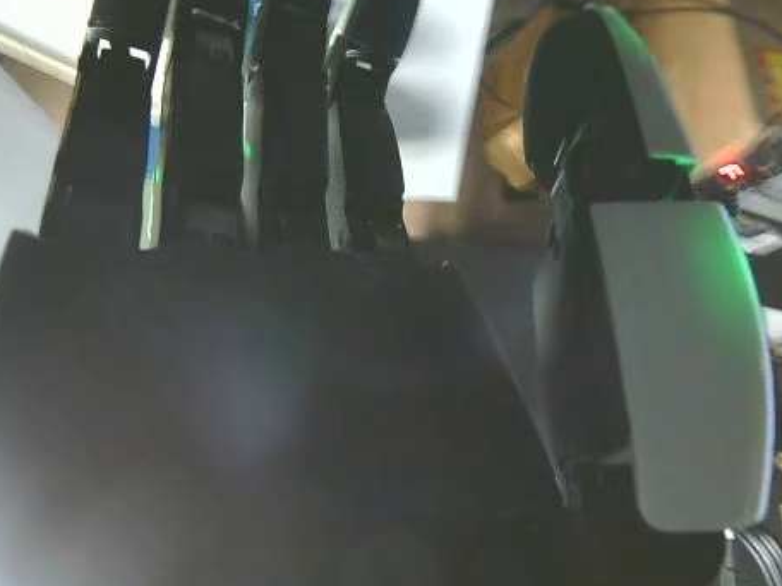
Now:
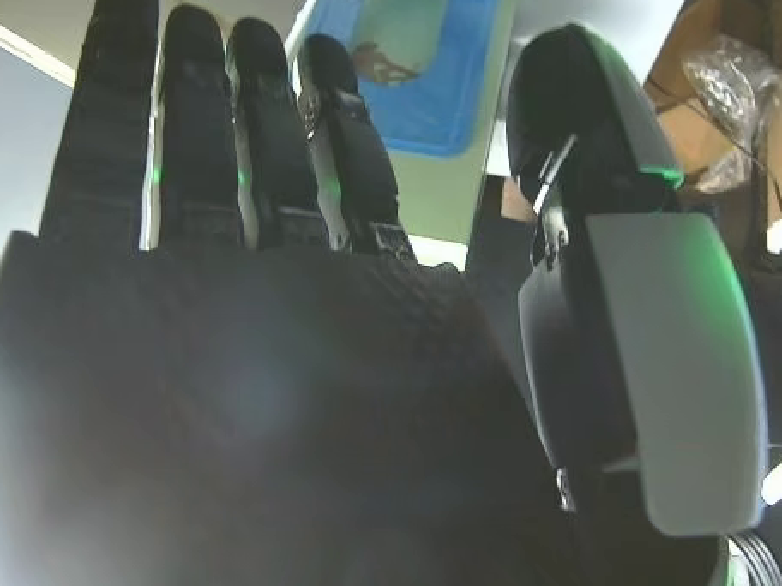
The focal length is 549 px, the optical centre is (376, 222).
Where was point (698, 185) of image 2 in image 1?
hidden
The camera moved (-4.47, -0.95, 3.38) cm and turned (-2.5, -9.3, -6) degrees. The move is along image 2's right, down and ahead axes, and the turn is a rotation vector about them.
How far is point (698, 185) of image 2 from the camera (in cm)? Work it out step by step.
Match in image 1: hidden, so can't triangulate
Depth: about 95.2 cm
